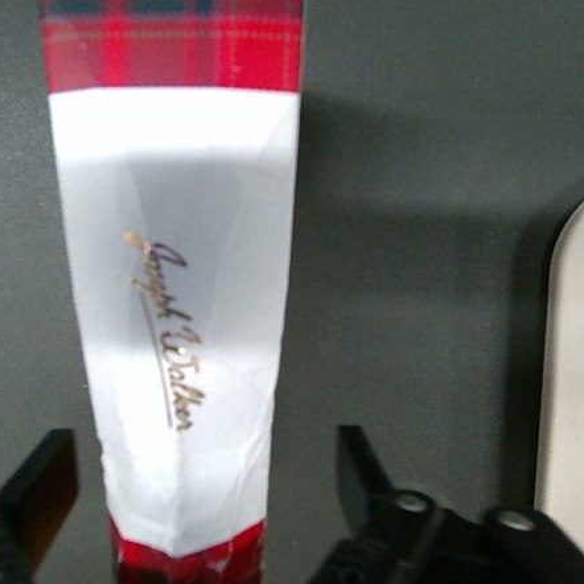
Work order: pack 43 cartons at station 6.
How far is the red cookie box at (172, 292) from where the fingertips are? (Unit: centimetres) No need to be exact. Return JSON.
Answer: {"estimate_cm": 9}
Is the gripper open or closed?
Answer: It is open
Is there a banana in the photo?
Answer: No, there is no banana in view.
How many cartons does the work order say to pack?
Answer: The work order says to pack 43 cartons.
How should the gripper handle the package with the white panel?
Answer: Gently, without crushing it
